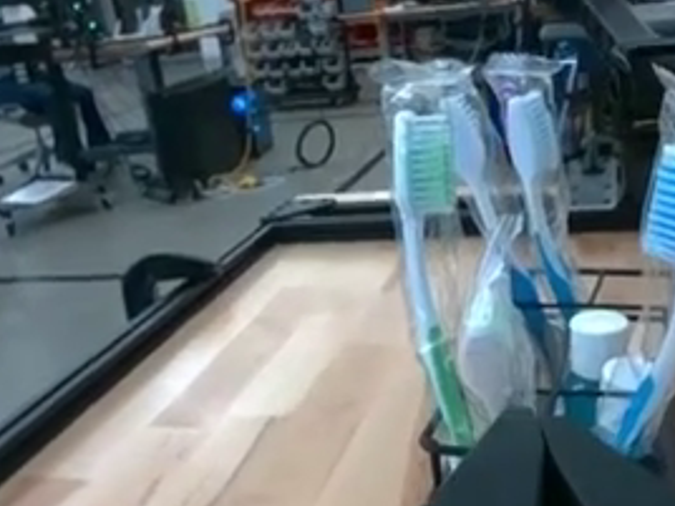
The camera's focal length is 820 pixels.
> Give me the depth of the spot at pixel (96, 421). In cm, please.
Somewhere near 51.3 cm.
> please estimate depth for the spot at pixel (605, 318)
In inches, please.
11.8 in or so.
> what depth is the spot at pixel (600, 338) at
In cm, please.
I'd say 28.4 cm.
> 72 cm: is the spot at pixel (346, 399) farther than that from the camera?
No.
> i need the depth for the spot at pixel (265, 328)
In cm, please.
That's 60.3 cm.
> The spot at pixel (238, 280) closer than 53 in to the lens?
Yes.
